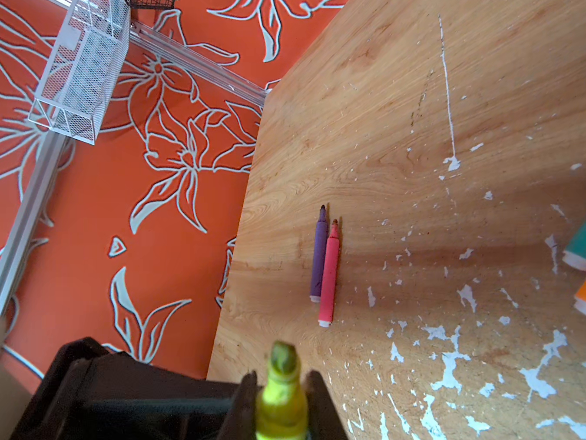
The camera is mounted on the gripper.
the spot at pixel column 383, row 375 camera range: 26.6 centimeters
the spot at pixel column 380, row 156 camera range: 34.5 centimeters
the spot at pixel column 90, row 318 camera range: 60.1 centimeters
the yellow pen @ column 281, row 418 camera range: 7.2 centimeters
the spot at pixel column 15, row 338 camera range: 53.8 centimeters
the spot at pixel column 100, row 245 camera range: 62.6 centimeters
